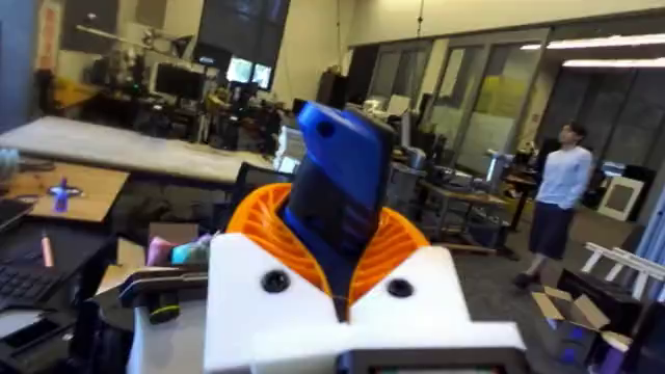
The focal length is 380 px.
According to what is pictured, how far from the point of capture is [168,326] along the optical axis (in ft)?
0.863

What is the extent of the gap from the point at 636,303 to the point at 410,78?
4087 mm

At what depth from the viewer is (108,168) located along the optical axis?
1.863m

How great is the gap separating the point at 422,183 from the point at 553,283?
1866 millimetres

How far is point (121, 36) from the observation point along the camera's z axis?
440.5 centimetres

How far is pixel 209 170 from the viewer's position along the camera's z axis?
2186mm

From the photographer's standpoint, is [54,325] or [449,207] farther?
[449,207]

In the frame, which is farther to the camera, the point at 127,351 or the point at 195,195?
the point at 195,195

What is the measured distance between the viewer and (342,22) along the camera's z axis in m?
5.954

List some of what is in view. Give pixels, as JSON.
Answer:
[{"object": "screwdriver", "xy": [343, 197]}]

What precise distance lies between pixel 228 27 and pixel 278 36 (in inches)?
28.84

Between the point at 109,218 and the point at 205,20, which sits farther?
the point at 205,20

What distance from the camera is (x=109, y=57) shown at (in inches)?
169.76

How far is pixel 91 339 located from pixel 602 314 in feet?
11.193

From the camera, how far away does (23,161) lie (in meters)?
1.640

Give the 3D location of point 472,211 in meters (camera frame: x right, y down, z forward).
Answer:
(1.825, 0.401, 5.129)

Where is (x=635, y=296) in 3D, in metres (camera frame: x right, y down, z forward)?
(2.405, 0.927, 3.055)

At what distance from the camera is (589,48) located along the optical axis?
14.965ft
